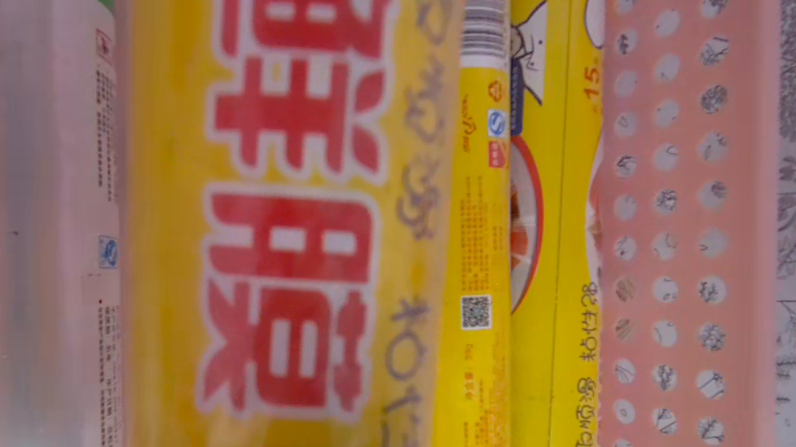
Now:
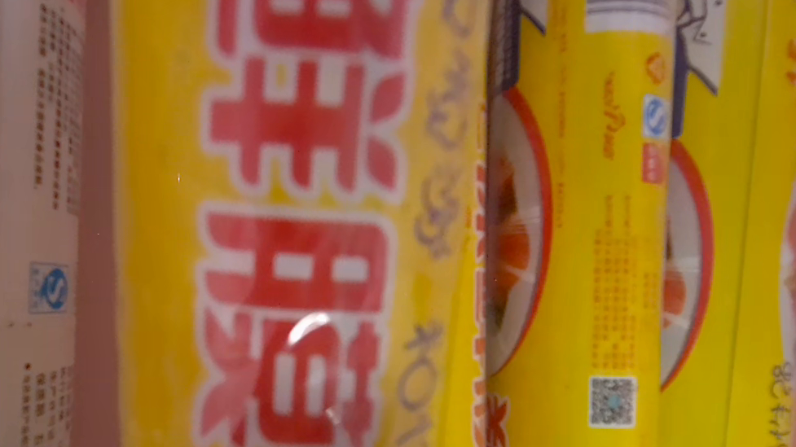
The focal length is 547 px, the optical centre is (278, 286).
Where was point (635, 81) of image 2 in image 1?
[481, 100]
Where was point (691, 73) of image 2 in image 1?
[526, 90]
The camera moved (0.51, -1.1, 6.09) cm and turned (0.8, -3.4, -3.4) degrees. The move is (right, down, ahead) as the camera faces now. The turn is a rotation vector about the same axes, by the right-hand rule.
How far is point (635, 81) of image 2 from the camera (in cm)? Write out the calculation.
In image 1: (481, 100)
Lens distortion: small, but non-square pixels can throw off triangulation
Estimated depth ≈ 12.4 cm
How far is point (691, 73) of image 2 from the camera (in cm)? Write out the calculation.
In image 1: (526, 90)
Lens distortion: small, but non-square pixels can throw off triangulation
Estimated depth ≈ 13.5 cm
